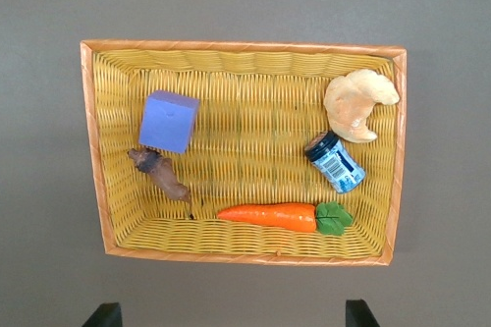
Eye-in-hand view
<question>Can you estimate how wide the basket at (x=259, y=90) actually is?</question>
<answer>39.4 cm</answer>
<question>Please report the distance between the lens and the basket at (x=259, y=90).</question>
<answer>51.7 cm</answer>
